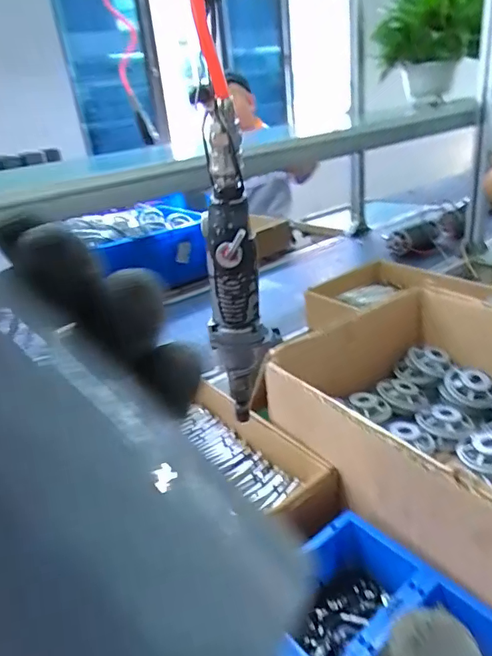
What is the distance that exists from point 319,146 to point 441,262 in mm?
605

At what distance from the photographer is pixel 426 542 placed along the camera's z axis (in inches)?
19.06

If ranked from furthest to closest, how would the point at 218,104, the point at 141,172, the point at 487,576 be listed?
the point at 141,172, the point at 487,576, the point at 218,104

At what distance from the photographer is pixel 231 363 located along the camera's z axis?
406mm

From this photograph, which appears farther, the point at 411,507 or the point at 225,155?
the point at 411,507

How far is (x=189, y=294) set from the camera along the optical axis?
143.8 cm

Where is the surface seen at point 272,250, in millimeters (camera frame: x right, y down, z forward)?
(90, -267, 1649)

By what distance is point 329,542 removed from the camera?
0.512m

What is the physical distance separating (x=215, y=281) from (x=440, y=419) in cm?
49.2

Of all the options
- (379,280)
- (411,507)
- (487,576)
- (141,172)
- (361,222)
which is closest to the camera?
(487,576)

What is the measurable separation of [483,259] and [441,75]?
0.571m

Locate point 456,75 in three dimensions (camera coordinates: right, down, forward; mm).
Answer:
(635, -762, 1454)

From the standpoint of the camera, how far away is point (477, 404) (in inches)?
28.10

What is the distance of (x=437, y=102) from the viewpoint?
4.902ft

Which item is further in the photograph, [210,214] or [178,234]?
[178,234]

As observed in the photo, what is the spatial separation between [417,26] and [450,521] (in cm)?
146.8

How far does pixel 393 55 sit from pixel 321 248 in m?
0.640

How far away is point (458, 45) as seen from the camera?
1394 millimetres

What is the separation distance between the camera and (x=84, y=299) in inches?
4.36

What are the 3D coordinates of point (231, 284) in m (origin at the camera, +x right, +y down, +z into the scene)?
(-0.011, -0.033, 0.363)

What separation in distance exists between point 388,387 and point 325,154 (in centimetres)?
56.6

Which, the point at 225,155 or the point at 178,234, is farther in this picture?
the point at 178,234

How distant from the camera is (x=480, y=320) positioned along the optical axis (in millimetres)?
799
